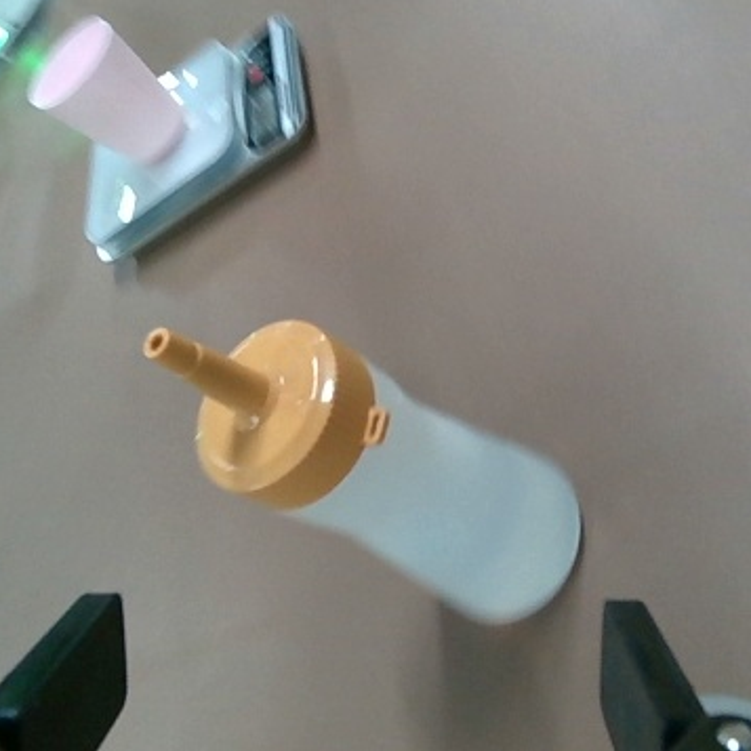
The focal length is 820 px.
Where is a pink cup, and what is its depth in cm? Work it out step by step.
Position in the image: (93, 83)
Edge pixels: (51, 53), (184, 129)
Span in the image = sqrt((184 - 51)**2 + (129 - 53)**2) = 153 px
Actual span ~ 10.5 cm
Depth = focal length * actual span / span in the image = 820 * 10.5 / 153 = 56.3 cm
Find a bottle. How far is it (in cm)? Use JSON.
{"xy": [308, 432], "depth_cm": 21.6}
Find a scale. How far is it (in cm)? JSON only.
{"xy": [242, 93], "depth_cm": 61.2}
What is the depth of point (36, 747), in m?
0.116
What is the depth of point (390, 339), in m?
0.439
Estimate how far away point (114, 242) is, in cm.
60.6
